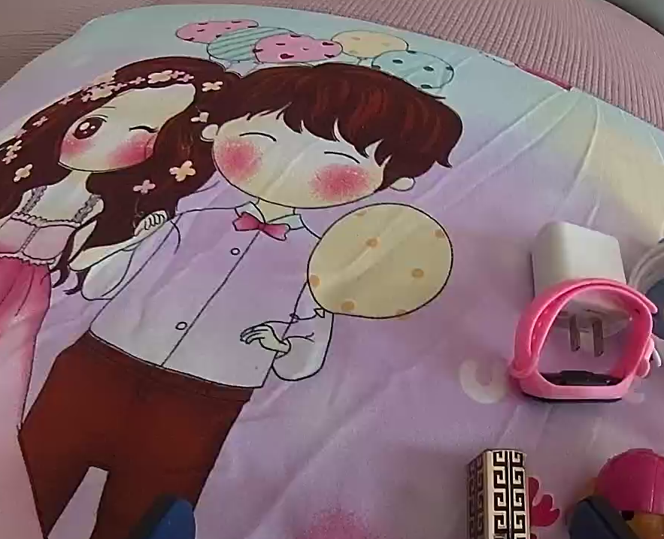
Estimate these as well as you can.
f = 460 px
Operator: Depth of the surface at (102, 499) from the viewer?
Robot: ~13.3 centimeters.
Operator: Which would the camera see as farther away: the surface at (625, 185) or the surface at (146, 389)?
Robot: The surface at (625, 185).
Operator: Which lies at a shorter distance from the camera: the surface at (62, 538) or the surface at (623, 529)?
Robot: The surface at (623, 529).
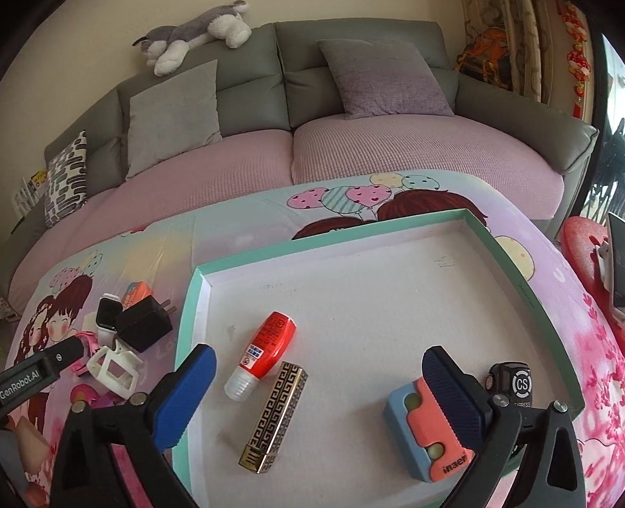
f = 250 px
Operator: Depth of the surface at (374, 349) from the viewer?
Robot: ~17.2 centimeters.
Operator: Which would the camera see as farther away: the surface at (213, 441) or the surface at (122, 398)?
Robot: The surface at (122, 398).
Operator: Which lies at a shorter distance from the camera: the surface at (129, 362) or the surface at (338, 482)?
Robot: The surface at (338, 482).
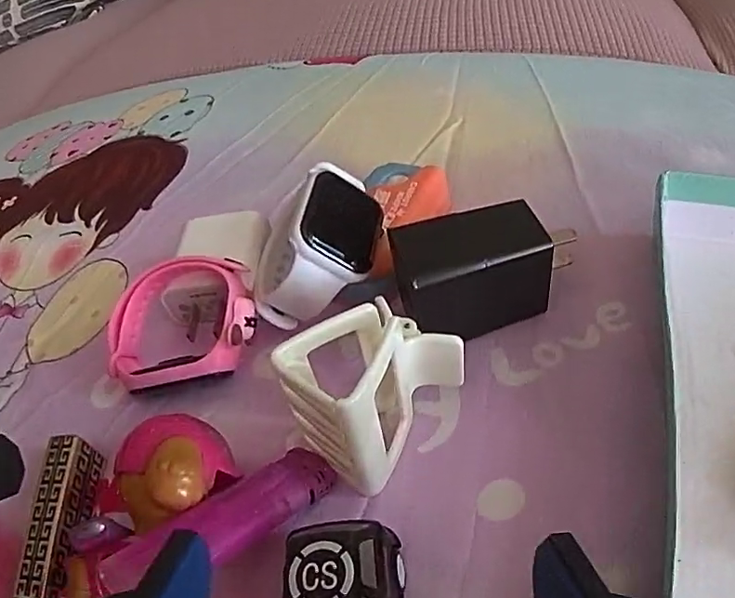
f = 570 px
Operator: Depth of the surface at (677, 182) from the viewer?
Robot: ~19.5 centimeters.
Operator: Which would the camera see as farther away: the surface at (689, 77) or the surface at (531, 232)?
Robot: The surface at (689, 77).
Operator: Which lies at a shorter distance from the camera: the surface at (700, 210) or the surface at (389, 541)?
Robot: The surface at (389, 541).
